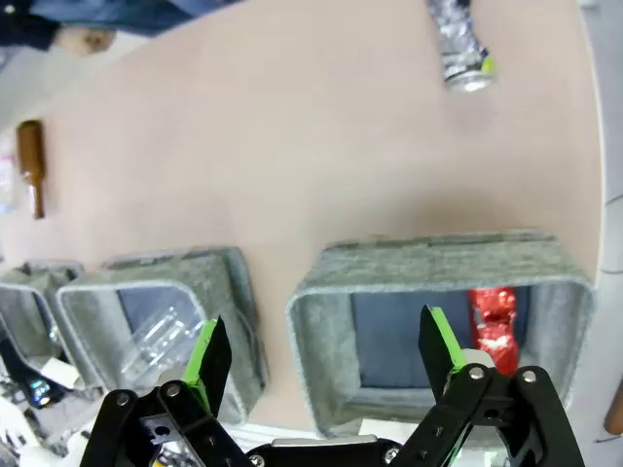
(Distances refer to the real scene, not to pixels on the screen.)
- Please compute the straight-line distance between the spot at pixel 429,94 and the spot at pixel 164,321.
- 479mm
- How far from the spot at pixel 39,160 is the spot at pixel 506,143?
- 746mm
- Out of the spot at pixel 596,107 and the spot at pixel 39,160, which is closer in?
- The spot at pixel 596,107
